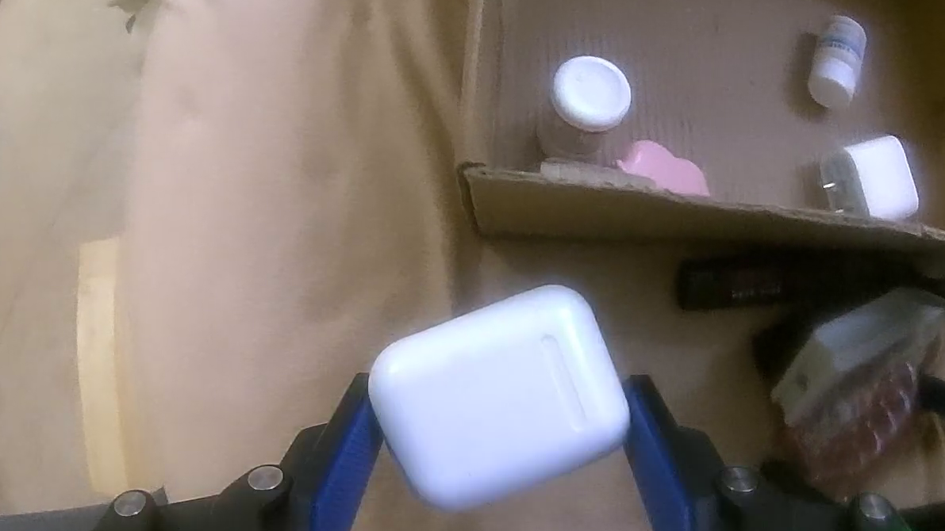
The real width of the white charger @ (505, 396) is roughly 50 millimetres.
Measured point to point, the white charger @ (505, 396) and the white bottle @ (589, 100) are 99 millimetres apart.
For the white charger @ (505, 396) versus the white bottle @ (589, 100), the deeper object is the white bottle.
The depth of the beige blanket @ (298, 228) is 186 millimetres.
